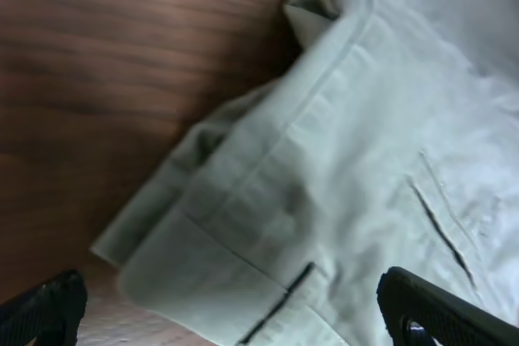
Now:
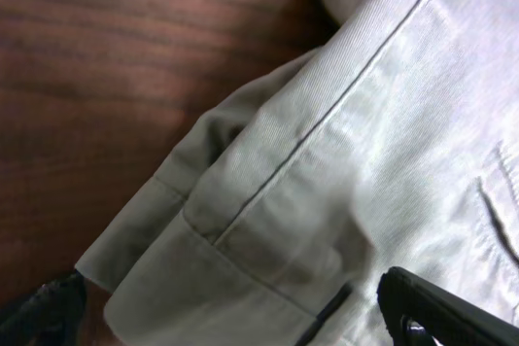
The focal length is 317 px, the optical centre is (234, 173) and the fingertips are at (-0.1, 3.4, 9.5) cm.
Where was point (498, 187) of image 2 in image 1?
[426, 184]
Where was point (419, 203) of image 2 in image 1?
[361, 196]
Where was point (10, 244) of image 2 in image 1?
[35, 232]
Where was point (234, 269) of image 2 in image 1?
[219, 248]
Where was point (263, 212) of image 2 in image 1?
[241, 203]
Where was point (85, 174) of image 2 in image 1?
[97, 175]
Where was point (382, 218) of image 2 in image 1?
[333, 207]
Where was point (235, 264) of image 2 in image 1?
[220, 244]
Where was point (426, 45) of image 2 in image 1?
[357, 78]
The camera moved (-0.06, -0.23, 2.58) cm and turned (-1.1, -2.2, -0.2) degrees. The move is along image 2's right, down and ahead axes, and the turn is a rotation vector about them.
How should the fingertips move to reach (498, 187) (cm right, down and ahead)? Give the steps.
Same point in image 1: (426, 184)
Lens distortion: small
Corrected for the turn = (426, 184) rotated by (1.1, 2.2, 0.2) degrees = (443, 179)
Disparity in x = 443 - 498 = -55 px
Pixels from centre = 443 - 234 = 209 px
Depth = (focal length * move right - pixels from centre * move ahead) / disparity = (317 * (-0.06) - 209 * 2.58) / (-55) = (-19.02 - 539.22) / (-55) = -558.24 / (-55) = 10.1 cm
Right of the camera = (x - centre x) * depth / focal length = (498 - 234) * 10.1 / 317 = 8.4 cm
Down from the camera = (y - centre y) * depth / focal length = (187 - 173) * 10.1 / 317 = 0.4 cm
From the fingertips = (right, down, depth) - fingertips = (8.4, 0.4, 10.1) - (-0.1, 3.4, 9.5) = (8.5, -3.0, 0.6) cm
Between the fingers? no
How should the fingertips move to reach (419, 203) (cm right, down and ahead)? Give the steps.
Same point in image 1: (361, 196)
Lens distortion: small
Corrected for the turn = (361, 196) rotated by (1.1, 2.2, 0.2) degrees = (375, 191)
Disparity in x = 375 - 419 = -44 px
Pixels from centre = 375 - 234 = 141 px
Depth = (focal length * move right - pixels from centre * move ahead) / disparity = (317 * (-0.06) - 141 * 2.58) / (-44) = (-19.02 - 363.78) / (-44) = -382.8 / (-44) = 8.7 cm
Right of the camera = (x - centre x) * depth / focal length = (419 - 234) * 8.7 / 317 = 5.1 cm
Down from the camera = (y - centre y) * depth / focal length = (203 - 173) * 8.7 / 317 = 0.8 cm
From the fingertips = (right, down, depth) - fingertips = (5.1, 0.8, 8.7) - (-0.1, 3.4, 9.5) = (5.2, -2.6, -0.8) cm
Between the fingers? no
